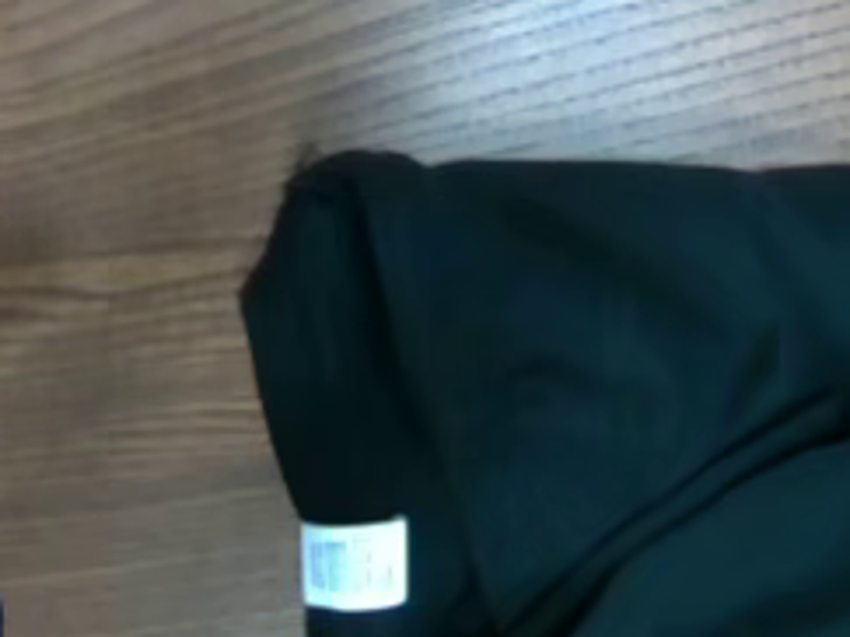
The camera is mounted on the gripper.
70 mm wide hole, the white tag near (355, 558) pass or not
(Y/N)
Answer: Y
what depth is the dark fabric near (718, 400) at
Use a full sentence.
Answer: The dark fabric near (718, 400) has a depth from the camera of 341 mm.
